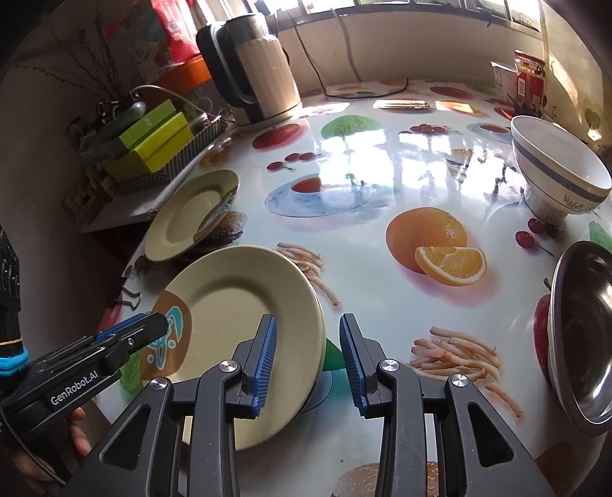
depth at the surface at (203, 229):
21.9cm.
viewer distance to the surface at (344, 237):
18.1cm.
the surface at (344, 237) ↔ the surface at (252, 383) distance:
13.4cm.
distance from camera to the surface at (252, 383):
7.2cm.
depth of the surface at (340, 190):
21.5cm.
